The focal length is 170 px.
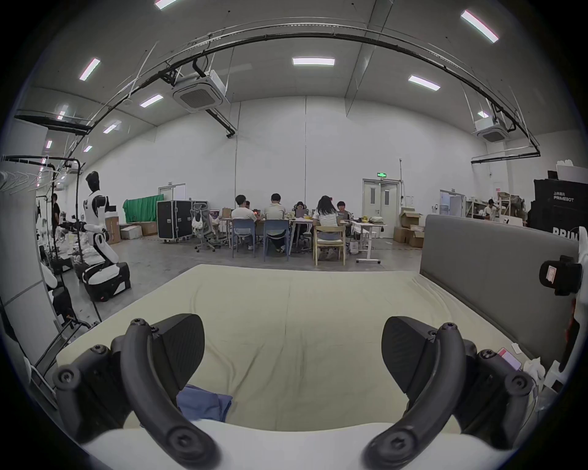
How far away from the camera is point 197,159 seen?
598.8cm

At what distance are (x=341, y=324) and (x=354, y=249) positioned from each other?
10.898 feet

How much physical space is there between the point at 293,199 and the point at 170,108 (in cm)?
667.7

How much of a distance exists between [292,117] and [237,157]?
99.71 inches

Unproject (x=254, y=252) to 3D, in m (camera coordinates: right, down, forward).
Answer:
(-0.893, 0.389, 3.888)

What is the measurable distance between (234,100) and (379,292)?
7.814 meters

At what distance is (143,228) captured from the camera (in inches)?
214.61

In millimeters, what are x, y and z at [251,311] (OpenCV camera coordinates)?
(-214, 380, 808)

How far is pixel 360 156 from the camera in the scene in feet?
18.314

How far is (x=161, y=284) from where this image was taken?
6.334 feet

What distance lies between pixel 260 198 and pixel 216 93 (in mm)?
3954

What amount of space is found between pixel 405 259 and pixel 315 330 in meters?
3.660

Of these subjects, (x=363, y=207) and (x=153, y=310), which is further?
(x=363, y=207)

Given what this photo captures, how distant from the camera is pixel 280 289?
1063 millimetres

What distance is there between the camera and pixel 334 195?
5893mm

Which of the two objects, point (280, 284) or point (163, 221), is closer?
point (280, 284)

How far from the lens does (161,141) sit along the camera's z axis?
5.909 metres

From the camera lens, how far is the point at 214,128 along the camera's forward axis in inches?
225.84

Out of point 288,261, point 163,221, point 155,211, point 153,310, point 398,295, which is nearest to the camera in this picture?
point 153,310

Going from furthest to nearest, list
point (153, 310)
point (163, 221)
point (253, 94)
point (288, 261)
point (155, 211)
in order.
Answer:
point (155, 211) → point (253, 94) → point (163, 221) → point (288, 261) → point (153, 310)

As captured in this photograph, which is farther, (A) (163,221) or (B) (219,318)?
(A) (163,221)

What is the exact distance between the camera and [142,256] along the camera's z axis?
3.039 metres

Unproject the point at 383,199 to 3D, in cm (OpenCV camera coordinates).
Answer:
(332.0, -137.4, 587.0)
